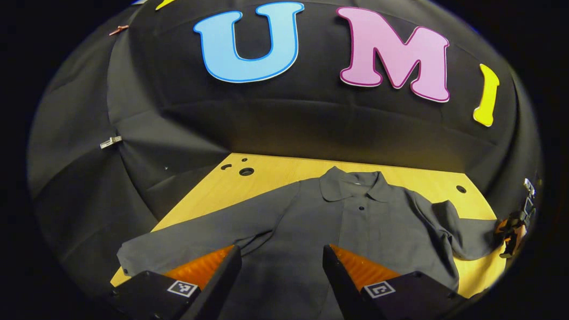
Could you estimate how far the spot at (x=365, y=212) is from the camera, in centimetres?
=> 38.1 cm.
need distance the spot at (x=184, y=226) to the spot at (x=153, y=117)
Use centimetres.
=> 55.4 cm.
Measure how far the spot at (x=353, y=177) and the spot at (x=393, y=177) are from each other. Use centimetres.
=> 15.7 cm.
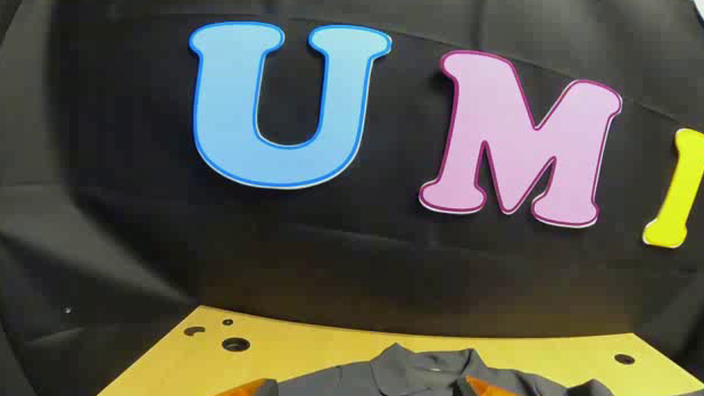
Could you estimate how far the spot at (x=408, y=232) is from the camera, in centimetres?
=> 63.0 cm.
need distance the spot at (x=391, y=65) to the spot at (x=275, y=308)
Use centimetres.
=> 57.3 cm.
Measure how far the spot at (x=624, y=214) and the spot at (x=398, y=168) are from each other. Use centimetres.
=> 46.4 cm.
